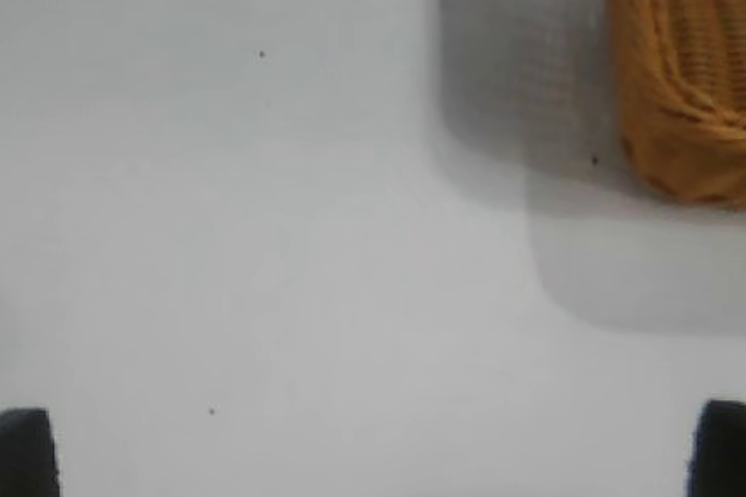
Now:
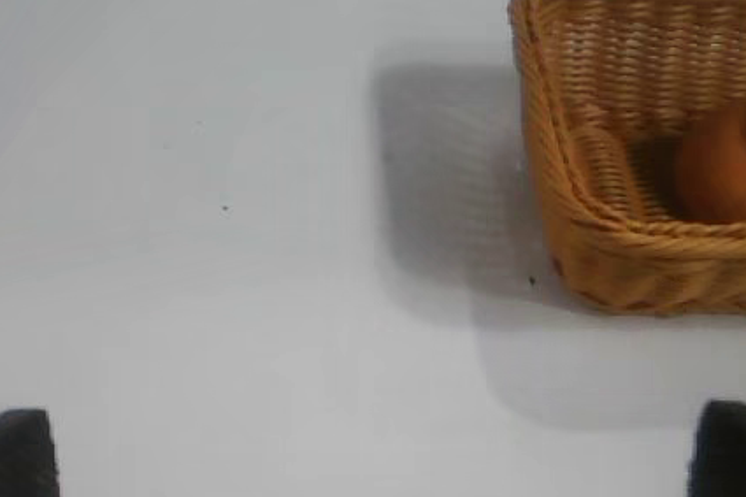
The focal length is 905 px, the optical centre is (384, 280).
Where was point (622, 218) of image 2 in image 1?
[714, 107]
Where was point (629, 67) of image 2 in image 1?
out of view
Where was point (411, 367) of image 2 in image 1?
[454, 250]
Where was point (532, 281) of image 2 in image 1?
[595, 161]
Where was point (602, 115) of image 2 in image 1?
out of view
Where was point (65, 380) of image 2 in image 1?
[83, 238]
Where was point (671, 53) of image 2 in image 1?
out of view
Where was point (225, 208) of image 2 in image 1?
[260, 51]
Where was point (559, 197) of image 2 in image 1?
[642, 76]
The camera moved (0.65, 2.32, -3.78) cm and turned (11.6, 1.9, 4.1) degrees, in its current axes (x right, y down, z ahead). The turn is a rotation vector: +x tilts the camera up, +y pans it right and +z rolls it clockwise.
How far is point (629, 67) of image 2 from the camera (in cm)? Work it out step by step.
In image 1: out of view, so can't triangulate
Estimated depth ≈ 51.3 cm
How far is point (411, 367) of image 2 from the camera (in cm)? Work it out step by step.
In image 1: (454, 250)
Lens distortion: small
With the camera's turn undone = (454, 250) rotated by (-11.6, -1.9, -4.1) degrees = (429, 431)
Parallax in y = 431 - 367 = 64 px
Pixels from centre = 431 - 280 = 151 px
Depth = (focal length * move down - pixels from centre * move ahead) / parallax = (905 * 2.32 - 151 * (-3.78)) / 64 = (2099.6 - (-570.78)) / 64 = 2670.38 / 64 = 41.7 cm
